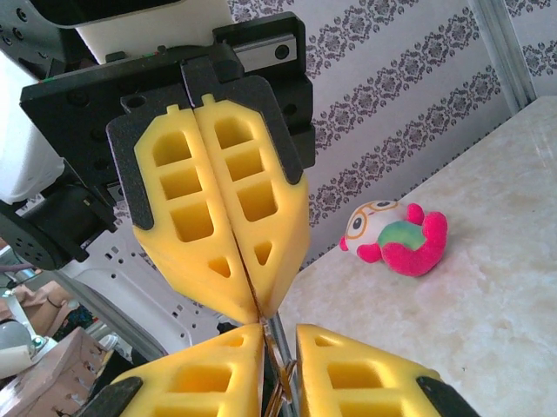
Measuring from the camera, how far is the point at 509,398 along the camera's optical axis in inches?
13.04

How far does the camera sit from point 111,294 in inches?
15.36

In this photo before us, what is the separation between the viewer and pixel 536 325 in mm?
368

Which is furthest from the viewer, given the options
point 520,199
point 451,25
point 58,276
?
point 451,25

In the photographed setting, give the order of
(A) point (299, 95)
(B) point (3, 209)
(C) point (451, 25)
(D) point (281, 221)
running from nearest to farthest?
(D) point (281, 221)
(A) point (299, 95)
(B) point (3, 209)
(C) point (451, 25)

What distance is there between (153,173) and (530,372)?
16.20 inches

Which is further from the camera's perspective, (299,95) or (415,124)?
(415,124)

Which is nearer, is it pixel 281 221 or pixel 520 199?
pixel 281 221

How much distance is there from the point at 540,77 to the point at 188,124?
0.874 m

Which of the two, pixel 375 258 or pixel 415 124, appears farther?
pixel 415 124

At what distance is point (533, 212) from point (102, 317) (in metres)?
0.745

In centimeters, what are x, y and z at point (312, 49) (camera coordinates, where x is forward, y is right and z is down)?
(67.3, 6.8, -32.1)

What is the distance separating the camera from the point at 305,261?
811mm

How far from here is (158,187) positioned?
96 mm

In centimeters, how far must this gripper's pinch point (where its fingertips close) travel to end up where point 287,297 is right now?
61.9

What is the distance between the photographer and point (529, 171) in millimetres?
558

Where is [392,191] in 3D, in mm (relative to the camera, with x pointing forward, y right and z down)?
(795, 265, -48)

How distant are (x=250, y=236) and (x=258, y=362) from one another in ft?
0.110

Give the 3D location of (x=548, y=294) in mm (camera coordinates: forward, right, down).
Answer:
(386, 308, 95)

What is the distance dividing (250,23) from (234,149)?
0.197ft

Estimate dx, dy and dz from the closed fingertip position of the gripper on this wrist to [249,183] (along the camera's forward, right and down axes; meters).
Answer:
(0.005, -0.009, -0.044)

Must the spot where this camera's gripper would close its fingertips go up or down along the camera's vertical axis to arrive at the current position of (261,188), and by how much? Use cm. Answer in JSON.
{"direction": "up", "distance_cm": 4.2}

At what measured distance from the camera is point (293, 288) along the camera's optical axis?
70.6cm

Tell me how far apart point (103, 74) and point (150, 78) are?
15mm

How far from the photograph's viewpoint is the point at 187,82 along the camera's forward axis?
107 mm

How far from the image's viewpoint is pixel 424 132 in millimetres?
766

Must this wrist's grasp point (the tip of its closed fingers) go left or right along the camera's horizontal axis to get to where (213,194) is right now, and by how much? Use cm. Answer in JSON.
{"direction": "left", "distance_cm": 1.9}
